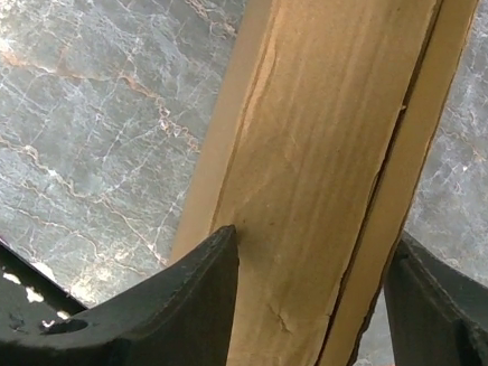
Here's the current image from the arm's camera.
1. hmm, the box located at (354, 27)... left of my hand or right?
Right
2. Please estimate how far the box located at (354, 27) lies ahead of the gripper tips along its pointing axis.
Approximately 2.0 inches
